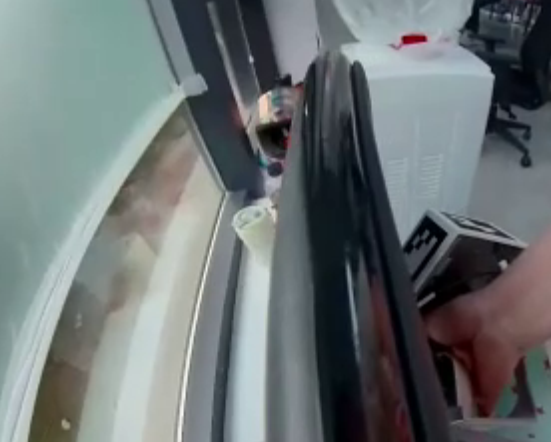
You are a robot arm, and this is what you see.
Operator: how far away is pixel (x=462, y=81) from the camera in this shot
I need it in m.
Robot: Maybe 0.466 m.
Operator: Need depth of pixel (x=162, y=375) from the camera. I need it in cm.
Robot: The depth is 61.7 cm.
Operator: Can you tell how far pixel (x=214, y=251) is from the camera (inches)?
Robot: The camera is 35.1 in from pixel (x=214, y=251).
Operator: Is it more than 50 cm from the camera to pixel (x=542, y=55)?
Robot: yep
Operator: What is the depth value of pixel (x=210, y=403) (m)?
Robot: About 0.577 m from the camera.
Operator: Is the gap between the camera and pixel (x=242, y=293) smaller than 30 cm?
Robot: nope
